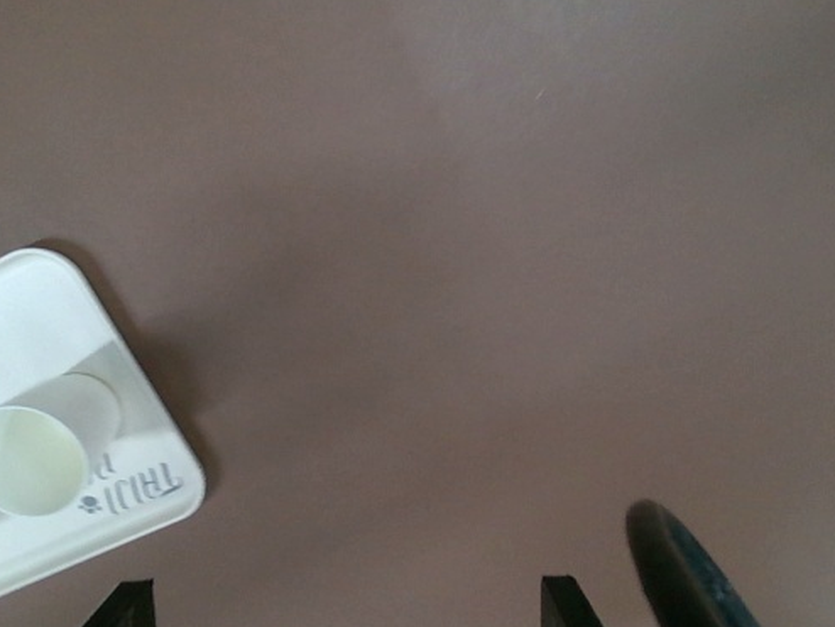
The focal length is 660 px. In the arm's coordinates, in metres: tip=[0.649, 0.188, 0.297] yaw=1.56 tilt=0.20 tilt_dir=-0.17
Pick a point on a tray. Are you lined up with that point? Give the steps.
Tray: at (21, 321)
Where the gripper would land: (383, 303)
Gap right in the picture ≈ -0.247 m
Gap up in the picture ≈ -0.009 m
Picture right, in the arm's axes = (cos(yaw), sin(yaw)) = (cos(1.56), sin(1.56)) = (0.011, 1.000)
Picture up, in the arm's axes = (-sin(yaw), cos(yaw)) = (-1.000, 0.011)
Move = gap right × picture right + gap up × picture up = -0.247 × (0.011, 1.000) + (-0.009) × (-1.000, 0.011) = (0.006, -0.247) m
New position = tip + move = (0.649, 0.188) + (0.006, -0.247) = (0.655, -0.059) m
Length of the move = √(0.006² + (-0.247)²) = 0.247 m
Lined up (within 0.02 m)? 0.247 ≥ 0.02, so no
